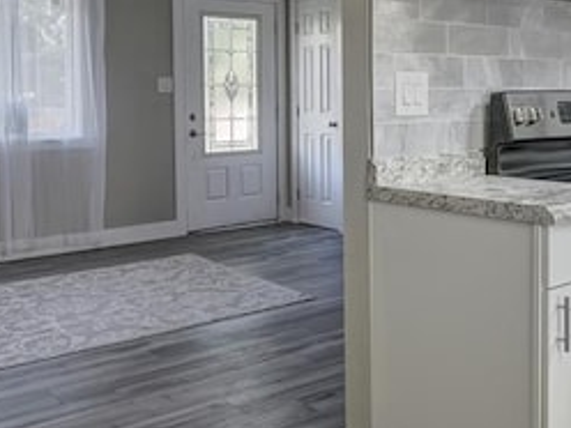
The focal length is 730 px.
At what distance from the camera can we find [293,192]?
6788mm

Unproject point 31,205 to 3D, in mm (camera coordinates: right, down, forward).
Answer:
(-1796, -90, 5621)

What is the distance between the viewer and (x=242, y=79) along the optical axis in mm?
6490

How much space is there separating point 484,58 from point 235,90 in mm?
4388

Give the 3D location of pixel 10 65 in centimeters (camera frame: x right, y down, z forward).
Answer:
(-190, -107, 537)

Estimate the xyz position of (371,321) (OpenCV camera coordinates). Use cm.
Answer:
(26, 31, 218)

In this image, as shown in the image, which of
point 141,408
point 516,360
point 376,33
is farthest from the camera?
point 141,408

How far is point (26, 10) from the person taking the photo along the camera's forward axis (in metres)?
5.42

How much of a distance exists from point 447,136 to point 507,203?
0.56 metres

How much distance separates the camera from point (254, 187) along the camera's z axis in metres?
6.67

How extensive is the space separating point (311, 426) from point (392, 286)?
2.78 ft

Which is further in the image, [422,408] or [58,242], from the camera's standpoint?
[58,242]

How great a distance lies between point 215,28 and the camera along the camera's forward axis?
20.7 feet

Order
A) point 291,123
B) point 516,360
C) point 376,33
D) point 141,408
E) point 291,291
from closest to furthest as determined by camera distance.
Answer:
point 516,360 → point 376,33 → point 141,408 → point 291,291 → point 291,123

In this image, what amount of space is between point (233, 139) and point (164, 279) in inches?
80.3

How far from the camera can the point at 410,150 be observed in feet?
6.95

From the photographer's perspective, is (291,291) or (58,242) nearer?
(291,291)

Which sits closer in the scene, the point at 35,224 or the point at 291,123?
the point at 35,224

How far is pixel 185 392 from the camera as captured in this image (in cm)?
309

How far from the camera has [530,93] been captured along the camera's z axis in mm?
2272

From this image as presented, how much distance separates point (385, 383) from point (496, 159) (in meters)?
0.76

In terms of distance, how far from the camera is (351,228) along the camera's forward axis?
2223mm

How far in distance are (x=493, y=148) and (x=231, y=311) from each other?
2.18 m
